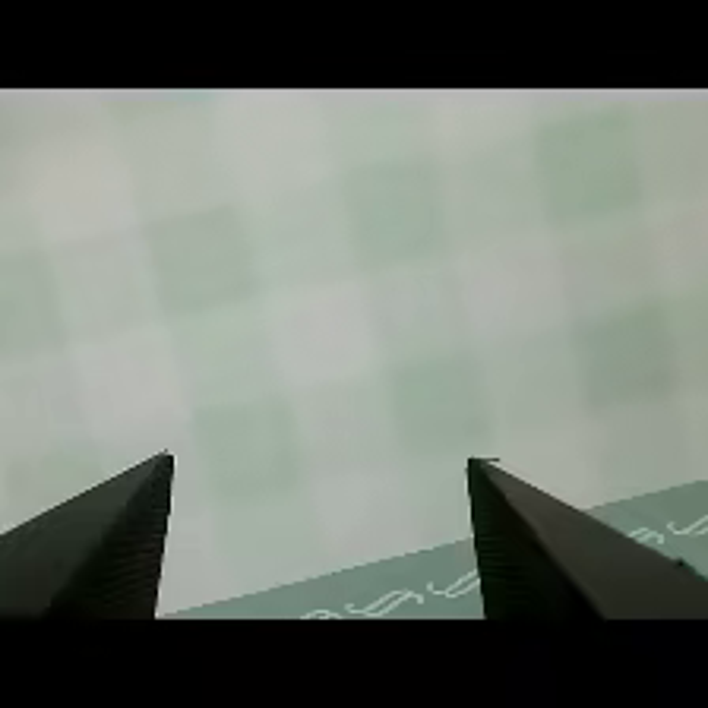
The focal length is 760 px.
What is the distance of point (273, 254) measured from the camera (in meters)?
0.300

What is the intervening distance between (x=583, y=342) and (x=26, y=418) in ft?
0.743

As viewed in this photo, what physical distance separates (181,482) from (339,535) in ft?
0.225

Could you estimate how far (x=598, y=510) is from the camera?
1.047 feet

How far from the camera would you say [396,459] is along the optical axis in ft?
1.025

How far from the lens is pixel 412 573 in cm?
31.8

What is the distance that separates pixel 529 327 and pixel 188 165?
15.0cm

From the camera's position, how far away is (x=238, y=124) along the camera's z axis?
0.959ft

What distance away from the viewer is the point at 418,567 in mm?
318

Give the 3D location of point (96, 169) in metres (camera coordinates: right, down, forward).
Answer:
(-0.089, -0.076, 0.291)

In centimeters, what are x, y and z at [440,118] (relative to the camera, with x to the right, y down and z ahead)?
(4.3, -9.7, 29.6)

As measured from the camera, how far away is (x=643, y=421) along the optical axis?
1.035ft

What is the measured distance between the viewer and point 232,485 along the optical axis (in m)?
0.310

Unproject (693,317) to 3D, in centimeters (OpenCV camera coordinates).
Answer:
(14.9, -2.0, 31.1)

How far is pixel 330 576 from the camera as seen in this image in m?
0.317

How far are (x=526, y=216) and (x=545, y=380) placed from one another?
6.7cm

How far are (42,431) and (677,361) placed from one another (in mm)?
260

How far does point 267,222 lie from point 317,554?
137 millimetres
